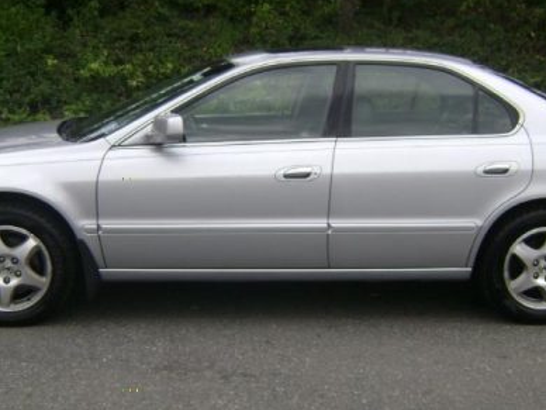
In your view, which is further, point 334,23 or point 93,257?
point 334,23

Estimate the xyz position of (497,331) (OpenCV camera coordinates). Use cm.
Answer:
(124, 70, 562)

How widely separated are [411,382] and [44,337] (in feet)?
6.46

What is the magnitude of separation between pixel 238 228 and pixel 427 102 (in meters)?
1.29

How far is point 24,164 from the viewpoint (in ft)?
18.0

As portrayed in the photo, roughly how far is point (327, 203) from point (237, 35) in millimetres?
7184

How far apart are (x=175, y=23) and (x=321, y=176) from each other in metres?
7.60

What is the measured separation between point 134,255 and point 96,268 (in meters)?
0.22

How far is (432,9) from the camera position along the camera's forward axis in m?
13.4

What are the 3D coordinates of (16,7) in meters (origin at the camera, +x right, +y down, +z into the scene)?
(-3.11, -2.38, 12.56)

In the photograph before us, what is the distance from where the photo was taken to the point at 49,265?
549 centimetres

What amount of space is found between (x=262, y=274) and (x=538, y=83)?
681 cm

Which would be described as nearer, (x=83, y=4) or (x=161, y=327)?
(x=161, y=327)

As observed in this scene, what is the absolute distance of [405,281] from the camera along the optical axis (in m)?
6.08

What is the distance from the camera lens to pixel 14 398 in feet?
15.1

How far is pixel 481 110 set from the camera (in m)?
5.74

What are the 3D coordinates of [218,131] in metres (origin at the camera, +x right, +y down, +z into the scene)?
(-0.30, -0.40, 5.64)

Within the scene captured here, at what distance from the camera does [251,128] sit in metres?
5.68

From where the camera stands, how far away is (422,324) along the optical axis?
574 centimetres

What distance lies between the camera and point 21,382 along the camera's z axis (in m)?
4.79
